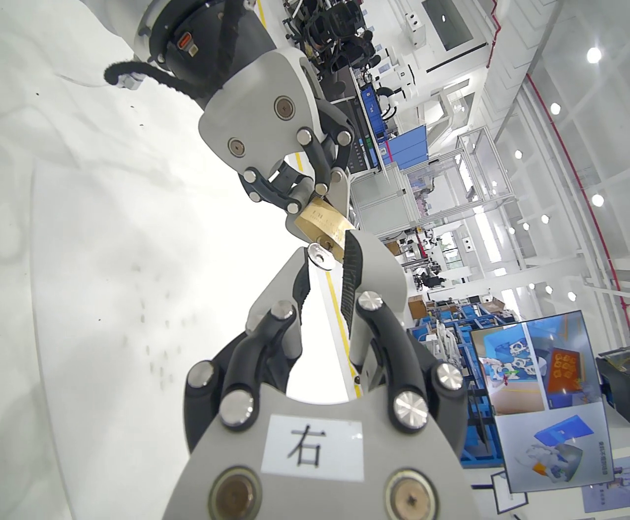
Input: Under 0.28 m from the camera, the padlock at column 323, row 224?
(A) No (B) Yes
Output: B
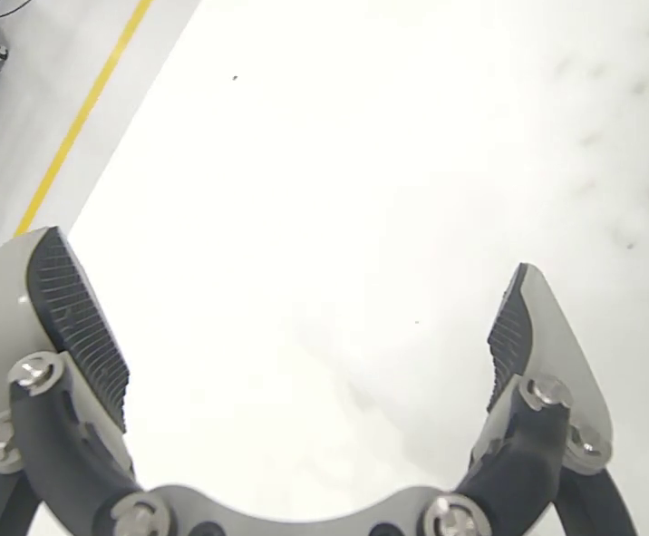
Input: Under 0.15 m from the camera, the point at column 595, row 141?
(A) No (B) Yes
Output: A
